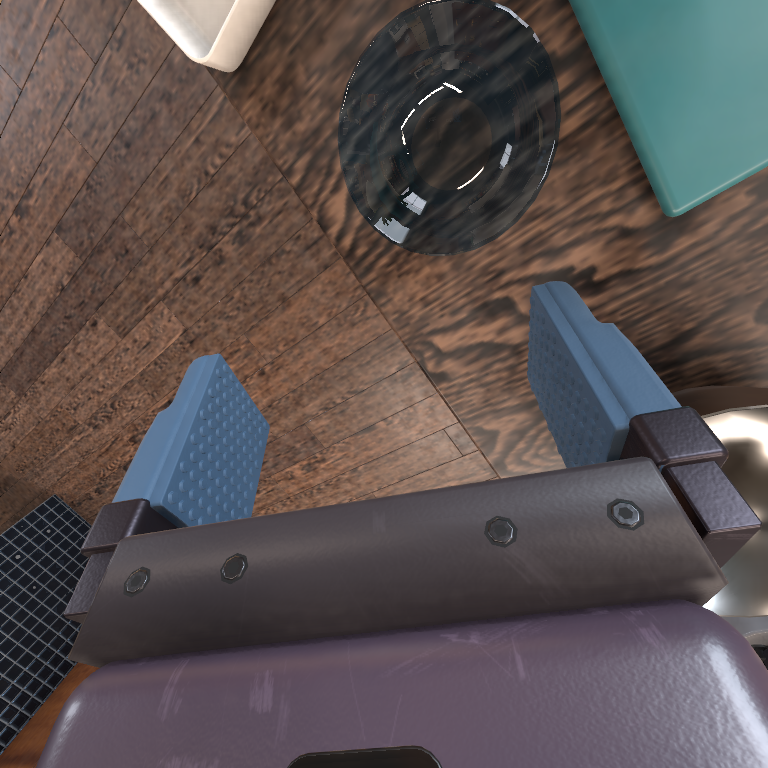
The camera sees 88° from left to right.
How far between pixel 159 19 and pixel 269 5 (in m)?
0.065

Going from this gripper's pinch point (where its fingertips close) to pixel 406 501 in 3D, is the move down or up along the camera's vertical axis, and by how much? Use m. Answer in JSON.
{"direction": "down", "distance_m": 0.026}

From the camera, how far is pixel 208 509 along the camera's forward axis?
10.3cm

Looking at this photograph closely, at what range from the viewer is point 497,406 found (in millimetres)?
341

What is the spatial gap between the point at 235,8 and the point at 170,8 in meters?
0.070

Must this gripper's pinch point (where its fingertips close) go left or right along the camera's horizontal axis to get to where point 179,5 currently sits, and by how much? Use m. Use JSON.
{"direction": "left", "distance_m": 0.131}

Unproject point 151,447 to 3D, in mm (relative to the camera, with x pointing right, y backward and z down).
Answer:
(-58, -99, 16)

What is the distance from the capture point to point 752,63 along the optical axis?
19.9 cm

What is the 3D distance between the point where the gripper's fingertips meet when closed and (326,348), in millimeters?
1107

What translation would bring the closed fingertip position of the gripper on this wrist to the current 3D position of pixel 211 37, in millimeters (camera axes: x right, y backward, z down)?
(-112, -129, -221)

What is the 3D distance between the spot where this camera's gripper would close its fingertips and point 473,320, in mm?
197

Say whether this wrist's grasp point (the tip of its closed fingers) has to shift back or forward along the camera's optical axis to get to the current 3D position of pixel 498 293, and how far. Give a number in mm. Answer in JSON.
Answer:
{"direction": "forward", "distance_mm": 165}

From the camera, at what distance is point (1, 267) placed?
1377 mm

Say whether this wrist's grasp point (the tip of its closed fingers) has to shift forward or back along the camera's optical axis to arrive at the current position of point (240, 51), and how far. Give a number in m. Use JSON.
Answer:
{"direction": "forward", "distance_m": 0.120}

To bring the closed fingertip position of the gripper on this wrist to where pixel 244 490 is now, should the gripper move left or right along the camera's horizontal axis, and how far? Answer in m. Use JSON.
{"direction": "left", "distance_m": 0.043}

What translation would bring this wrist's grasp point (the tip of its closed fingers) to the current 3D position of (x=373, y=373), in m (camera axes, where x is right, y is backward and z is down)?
(-0.032, -1.091, -0.026)

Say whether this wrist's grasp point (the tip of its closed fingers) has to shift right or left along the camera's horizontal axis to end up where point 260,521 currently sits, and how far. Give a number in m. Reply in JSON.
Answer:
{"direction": "left", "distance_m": 0.021}

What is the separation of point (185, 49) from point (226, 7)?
0.044m

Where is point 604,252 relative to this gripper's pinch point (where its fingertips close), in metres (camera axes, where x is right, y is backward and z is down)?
(0.149, -0.135, -0.082)

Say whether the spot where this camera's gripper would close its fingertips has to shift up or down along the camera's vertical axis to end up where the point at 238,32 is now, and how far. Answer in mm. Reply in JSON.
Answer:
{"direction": "up", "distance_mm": 204}
